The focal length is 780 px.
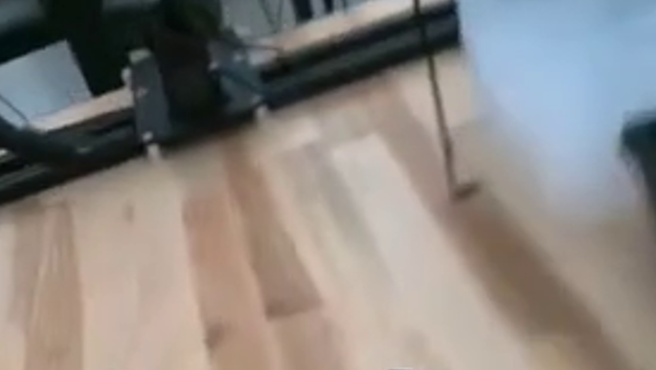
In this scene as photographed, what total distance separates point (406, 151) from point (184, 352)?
10.76 inches

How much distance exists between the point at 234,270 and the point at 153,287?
0.219 ft

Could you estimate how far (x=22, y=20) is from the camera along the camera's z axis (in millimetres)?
1169

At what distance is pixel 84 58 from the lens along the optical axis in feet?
3.84

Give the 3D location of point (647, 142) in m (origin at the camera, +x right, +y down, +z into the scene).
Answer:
(0.179, -0.022, 0.490)

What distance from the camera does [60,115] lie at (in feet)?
2.83

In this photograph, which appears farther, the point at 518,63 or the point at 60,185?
the point at 60,185

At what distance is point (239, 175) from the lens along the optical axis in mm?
727

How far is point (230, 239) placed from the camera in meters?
0.63

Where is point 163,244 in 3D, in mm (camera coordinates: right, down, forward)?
(-141, 50, 653)

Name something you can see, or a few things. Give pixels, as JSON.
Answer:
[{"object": "clear baskets", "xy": [635, 10]}]

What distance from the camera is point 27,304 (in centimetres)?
61.6

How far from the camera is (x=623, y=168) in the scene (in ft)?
1.78

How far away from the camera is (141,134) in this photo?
30.80 inches

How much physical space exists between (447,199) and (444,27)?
10.95 inches

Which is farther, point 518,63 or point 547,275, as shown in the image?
point 518,63

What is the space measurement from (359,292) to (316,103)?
0.32 m

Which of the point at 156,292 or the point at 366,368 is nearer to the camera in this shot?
the point at 366,368
